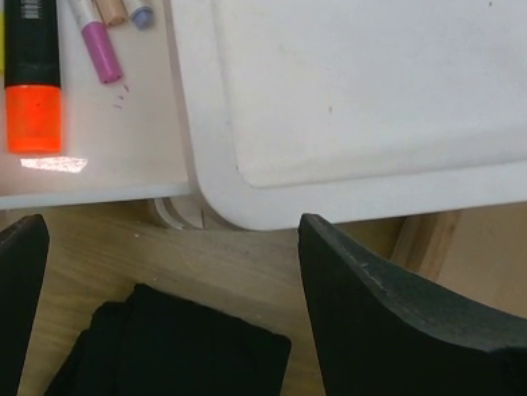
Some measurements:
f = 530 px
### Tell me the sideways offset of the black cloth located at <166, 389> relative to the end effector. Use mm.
From here, 12 millimeters left.

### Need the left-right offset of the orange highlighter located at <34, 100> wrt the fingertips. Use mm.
From here, 70 millimeters left.

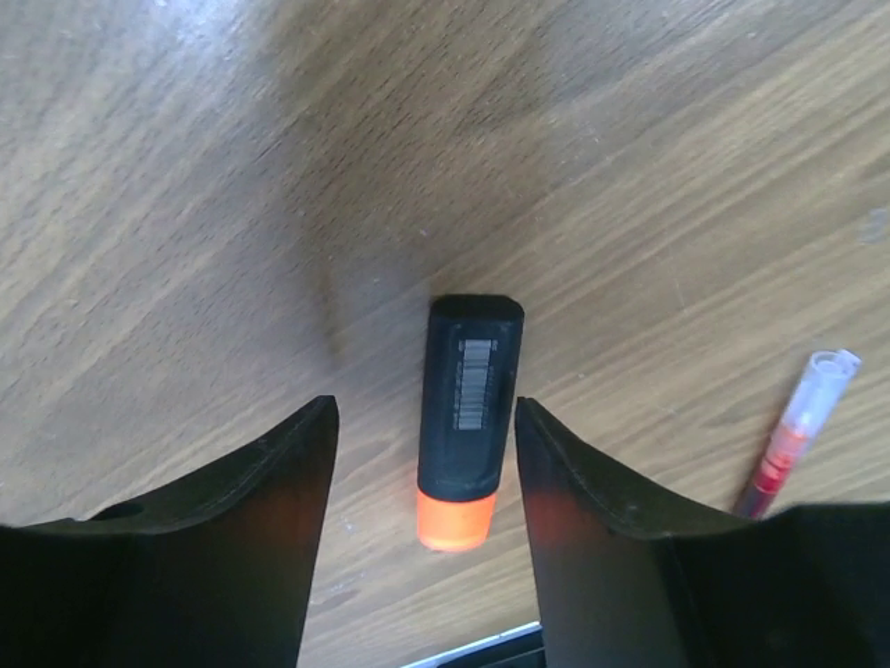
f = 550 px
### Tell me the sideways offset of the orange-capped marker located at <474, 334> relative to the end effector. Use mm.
From here, 13 millimeters right.

